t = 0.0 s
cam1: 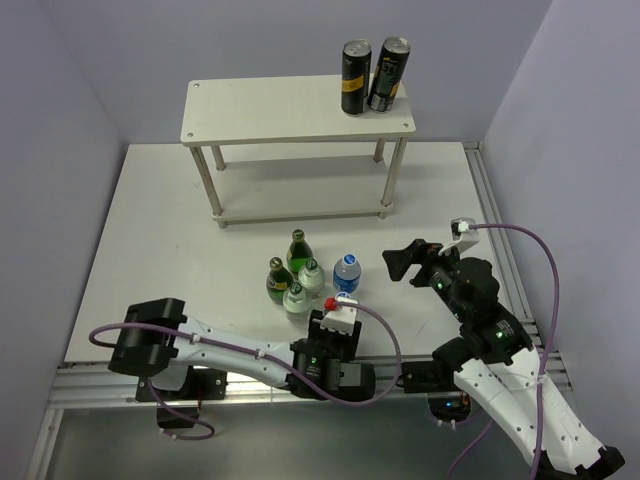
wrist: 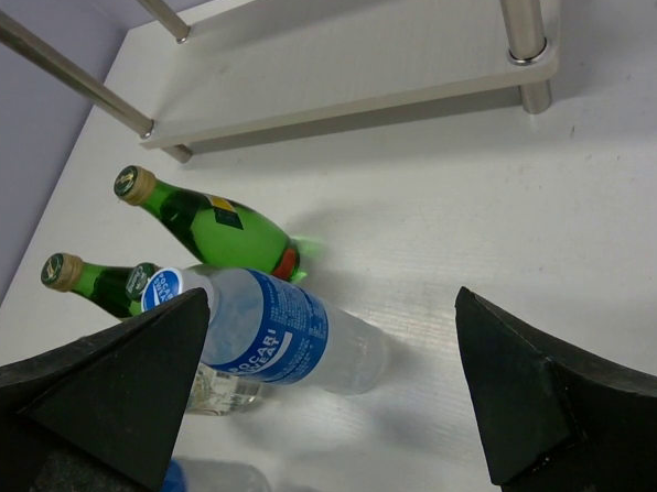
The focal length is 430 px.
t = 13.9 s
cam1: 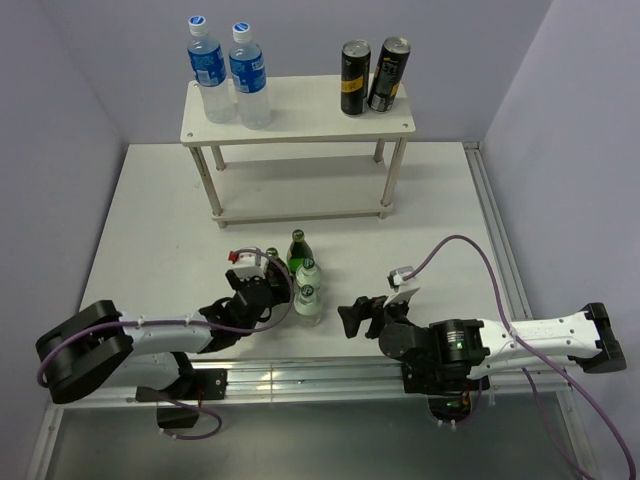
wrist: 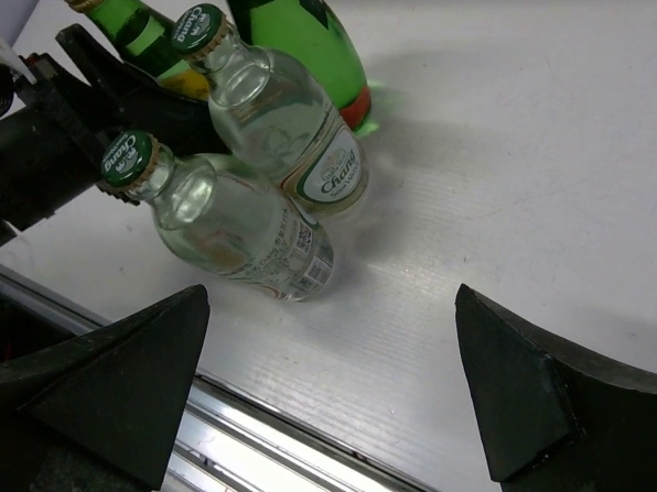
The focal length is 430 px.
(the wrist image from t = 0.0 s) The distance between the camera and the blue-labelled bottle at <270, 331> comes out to twenty-four centimetres.
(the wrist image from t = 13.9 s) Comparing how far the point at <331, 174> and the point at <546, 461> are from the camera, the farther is the point at <331, 174>.
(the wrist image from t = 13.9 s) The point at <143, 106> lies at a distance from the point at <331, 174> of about eleven centimetres.
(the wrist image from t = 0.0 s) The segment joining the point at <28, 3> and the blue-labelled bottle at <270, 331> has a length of eighty-five centimetres.
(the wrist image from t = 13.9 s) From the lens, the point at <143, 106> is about twenty-five centimetres away.
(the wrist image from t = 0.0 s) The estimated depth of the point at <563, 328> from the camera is thirty centimetres.
